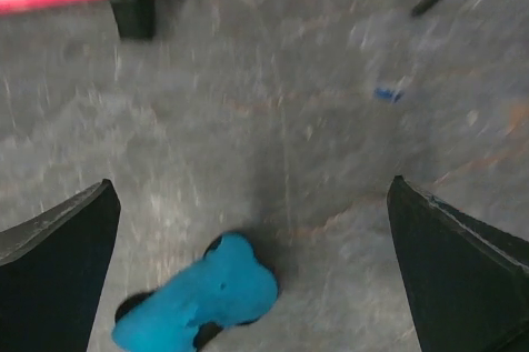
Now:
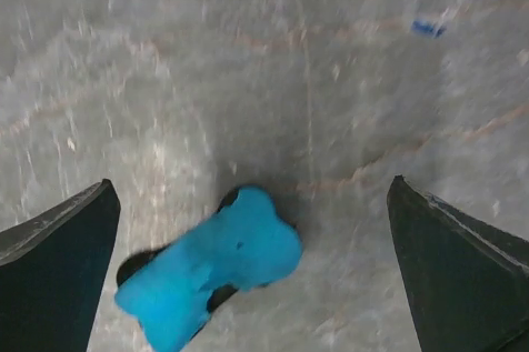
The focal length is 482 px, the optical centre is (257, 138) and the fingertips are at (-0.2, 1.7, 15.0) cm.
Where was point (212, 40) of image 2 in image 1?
[202, 105]
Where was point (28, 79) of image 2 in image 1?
[44, 139]
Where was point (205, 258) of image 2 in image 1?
[192, 297]
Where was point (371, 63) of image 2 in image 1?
[339, 124]
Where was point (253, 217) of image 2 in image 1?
[235, 260]
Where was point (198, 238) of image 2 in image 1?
[187, 278]
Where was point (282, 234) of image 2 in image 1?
[261, 276]
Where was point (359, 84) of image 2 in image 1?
[329, 143]
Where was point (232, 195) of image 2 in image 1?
[217, 241]
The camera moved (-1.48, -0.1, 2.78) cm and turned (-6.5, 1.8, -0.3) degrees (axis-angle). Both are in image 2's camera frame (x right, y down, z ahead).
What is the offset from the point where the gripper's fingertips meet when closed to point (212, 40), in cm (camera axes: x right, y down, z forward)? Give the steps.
In image 1: (202, 105)
Lens distortion: small
Corrected for the turn = (202, 105) rotated by (6.5, -1.8, 0.3) degrees = (186, 49)
Disparity in x = 186 − 212 = -26 px
Pixels from centre = 186 − 257 = -71 px
Depth = (focal length × move right − pixels from centre × move ahead) / disparity = (482 × (-1.48) − (-71) × 2.78) / (-26) = (-713.36 − (-197.38)) / (-26) = -515.98 / (-26) = 19.8 cm
Right of the camera = (x − centre x) × depth / focal length = (212 − 257) × 19.8 / 482 = -1.8 cm
Down from the camera = (y − centre y) × depth / focal length = (40 − 138) × 19.8 / 482 = -4.0 cm
Offset = (right, down, depth) − fingertips = (-1.8, -4.0, 19.8) − (-0.2, 1.7, 15.0) = (-1.6, -5.7, 4.8) cm
Between the fingers? no
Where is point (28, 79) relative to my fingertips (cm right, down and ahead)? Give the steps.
In image 1: (44, 139)
Lens distortion: small
Corrected for the turn = (44, 139) rotated by (6.5, -1.8, 0.3) degrees = (24, 83)
Disparity in x = 24 − 28 = -4 px, too small to triangulate
Depth by eye ≈ 21.4 cm
Right of the camera = (x − centre x) × depth / focal length = (28 − 257) × 21.4 / 482 = -10.2 cm
Down from the camera = (y − centre y) × depth / focal length = (79 − 138) × 21.4 / 482 = -2.6 cm
Offset = (right, down, depth) − fingertips = (-10.2, -2.6, 21.4) − (-0.2, 1.7, 15.0) = (-10.0, -4.3, 6.4) cm
Between the fingers? no
